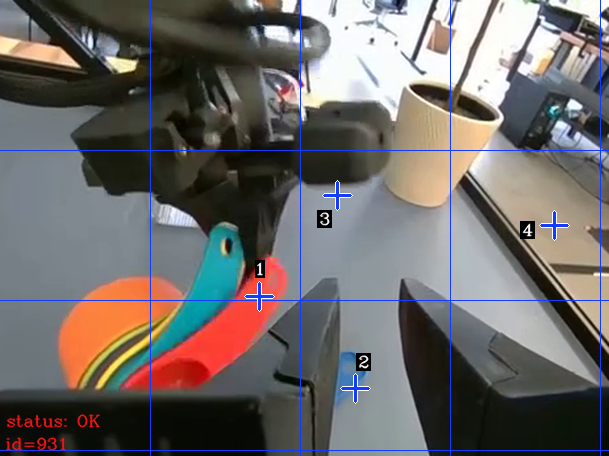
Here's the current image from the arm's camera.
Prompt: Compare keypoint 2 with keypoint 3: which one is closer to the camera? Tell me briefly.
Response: Keypoint 2 is nearer.

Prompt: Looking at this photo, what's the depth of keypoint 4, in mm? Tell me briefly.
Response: 3166 mm.

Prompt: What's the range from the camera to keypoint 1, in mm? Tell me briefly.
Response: Its depth is about 263 mm.

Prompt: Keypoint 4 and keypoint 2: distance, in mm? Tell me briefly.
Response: Around 3416 mm, point to point.

